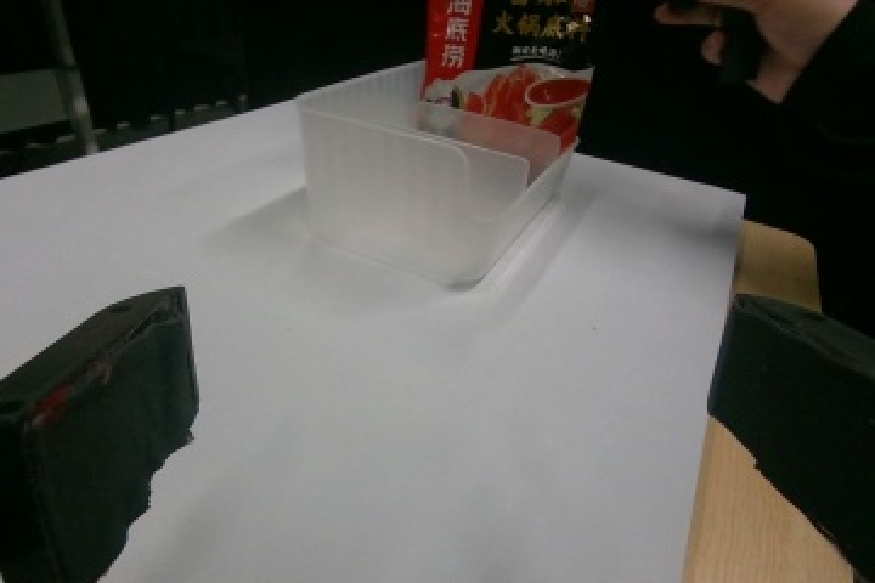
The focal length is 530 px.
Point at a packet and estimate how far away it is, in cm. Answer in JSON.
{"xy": [509, 66], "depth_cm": 43.4}
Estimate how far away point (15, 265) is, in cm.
31.5
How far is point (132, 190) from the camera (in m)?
0.409
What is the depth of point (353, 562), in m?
0.187
